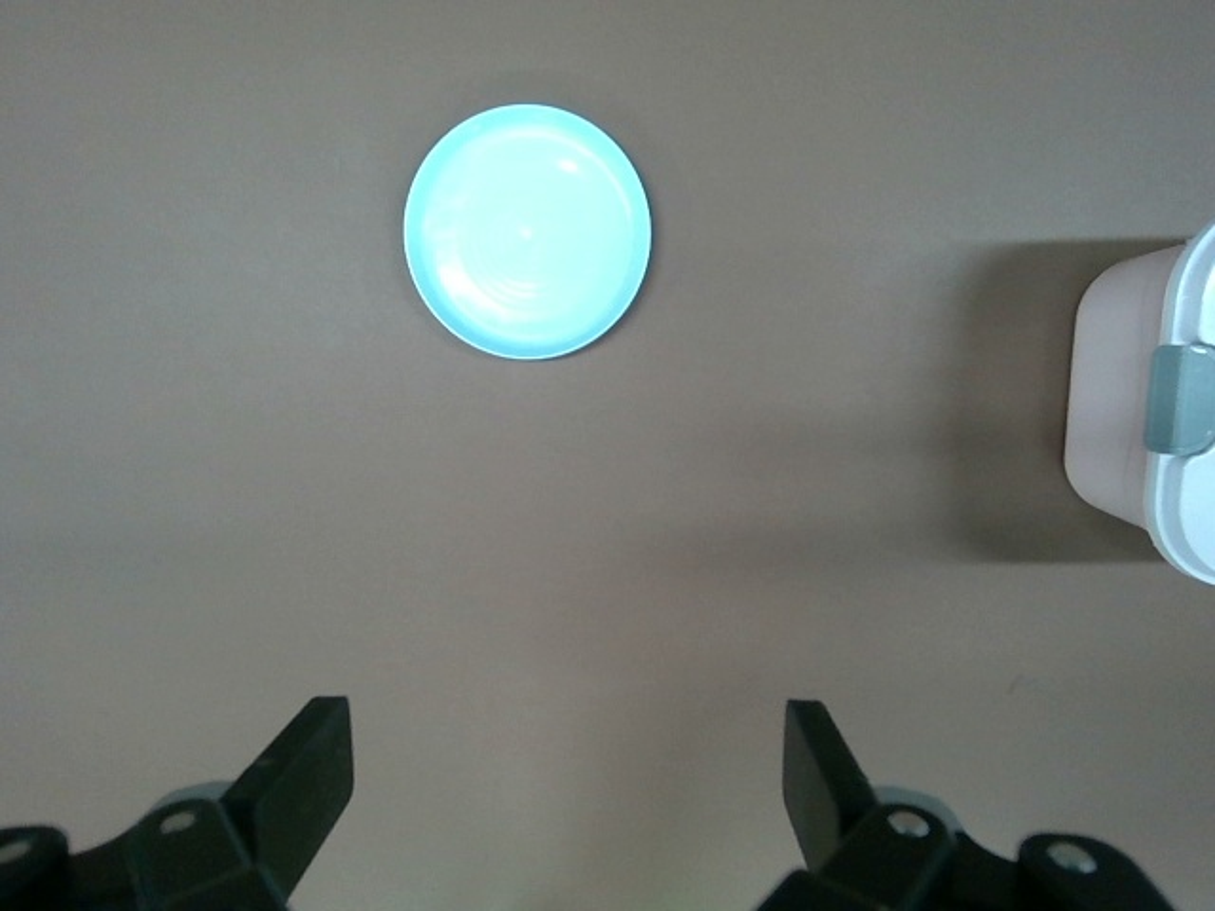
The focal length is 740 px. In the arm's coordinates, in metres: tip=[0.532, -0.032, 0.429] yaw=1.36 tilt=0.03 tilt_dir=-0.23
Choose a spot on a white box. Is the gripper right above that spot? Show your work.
White box: at (1160, 409)
Spot straight below the gripper: (601, 475)
Gap right in the image ≈ 0.339 m
Gap up in the image ≈ 0.054 m
Image right, in the arm's axes = (cos(yaw), sin(yaw)) = (cos(1.36), sin(1.36)) = (0.209, 0.978)
Image up, in the arm's axes = (-sin(yaw), cos(yaw)) = (-0.978, 0.209)
Move = gap right × image right + gap up × image up = 0.339 × (0.209, 0.978) + 0.054 × (-0.978, 0.209) = (0.018, 0.343) m
Target = tip + move = (0.532, -0.032) + (0.018, 0.343) = (0.550, 0.311) m
Distance to move = √(0.018² + 0.343²) = 0.343 m
Lined up (within 0.02 m)? 0.343 ≥ 0.02, so no
